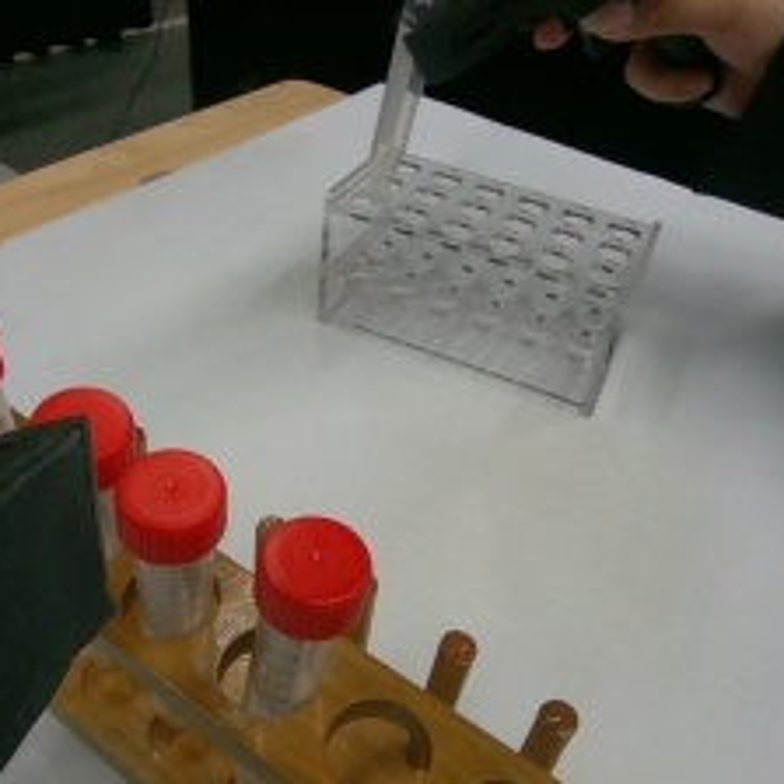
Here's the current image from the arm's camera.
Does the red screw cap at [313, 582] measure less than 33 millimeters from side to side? yep
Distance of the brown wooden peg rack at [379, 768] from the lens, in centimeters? approx. 23 centimeters
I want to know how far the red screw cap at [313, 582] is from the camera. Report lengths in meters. approx. 0.13 meters
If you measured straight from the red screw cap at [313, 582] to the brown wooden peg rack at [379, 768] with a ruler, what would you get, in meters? approx. 0.12 meters
